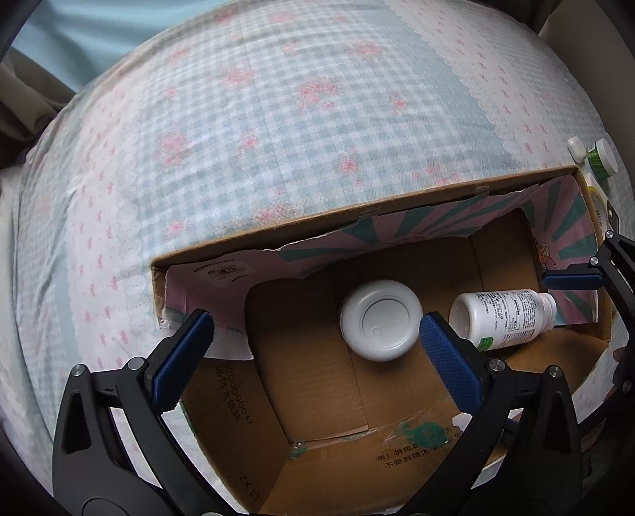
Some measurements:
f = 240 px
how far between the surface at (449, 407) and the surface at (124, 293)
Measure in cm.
32.8 centimetres

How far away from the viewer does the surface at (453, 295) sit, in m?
0.187 metres

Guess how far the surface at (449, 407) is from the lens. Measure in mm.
141 millimetres

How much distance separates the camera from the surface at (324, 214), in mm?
104 millimetres

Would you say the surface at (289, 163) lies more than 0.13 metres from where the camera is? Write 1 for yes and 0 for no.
1

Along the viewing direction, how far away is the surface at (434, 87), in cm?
22.9 centimetres

